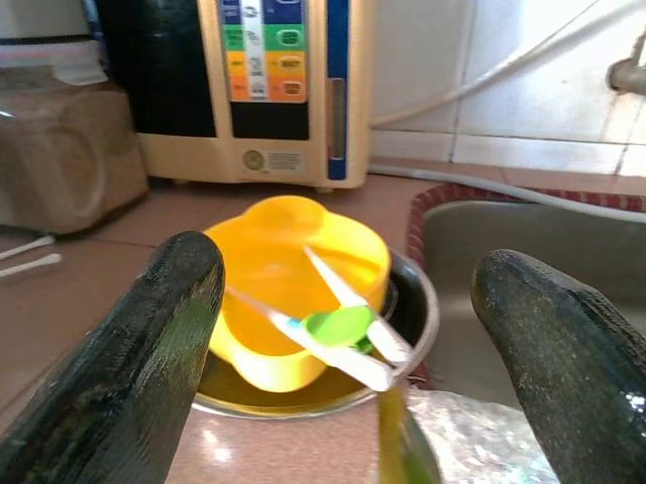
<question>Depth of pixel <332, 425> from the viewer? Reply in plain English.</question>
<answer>Measured from the camera, pixel <332, 425> is 183 mm away.</answer>
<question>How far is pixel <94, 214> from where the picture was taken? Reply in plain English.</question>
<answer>From the viewpoint of this photo, pixel <94, 214> is 329 mm away.</answer>
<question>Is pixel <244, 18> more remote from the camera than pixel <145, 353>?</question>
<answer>Yep</answer>
